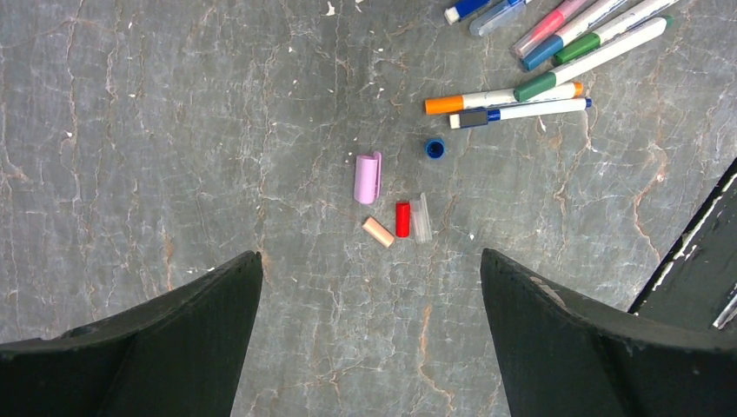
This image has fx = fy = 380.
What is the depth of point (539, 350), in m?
0.095
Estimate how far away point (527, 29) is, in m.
0.295
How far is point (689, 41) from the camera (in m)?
0.285
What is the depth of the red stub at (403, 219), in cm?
34.8
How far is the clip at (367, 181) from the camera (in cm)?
32.5
